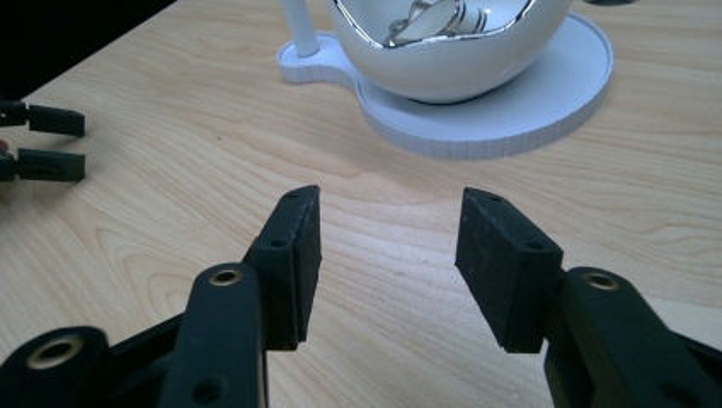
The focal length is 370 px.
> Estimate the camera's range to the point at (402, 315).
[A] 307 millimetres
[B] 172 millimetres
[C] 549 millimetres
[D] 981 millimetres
[B] 172 millimetres
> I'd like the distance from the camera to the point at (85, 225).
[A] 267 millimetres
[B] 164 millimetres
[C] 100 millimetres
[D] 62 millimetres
[A] 267 millimetres
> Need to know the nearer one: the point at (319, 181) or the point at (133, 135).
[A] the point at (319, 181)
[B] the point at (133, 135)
[A] the point at (319, 181)
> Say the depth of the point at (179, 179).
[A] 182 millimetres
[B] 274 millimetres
[B] 274 millimetres
